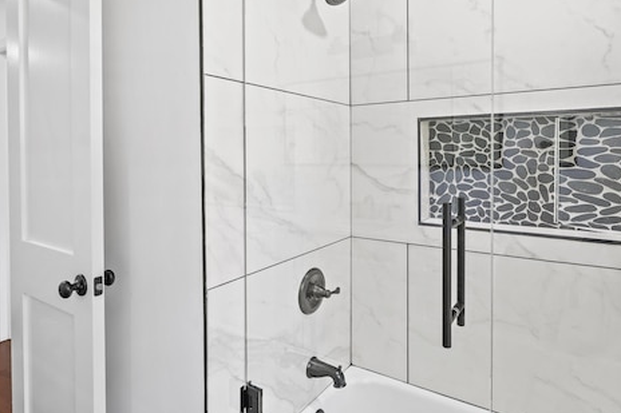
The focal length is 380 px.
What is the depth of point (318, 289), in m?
1.198
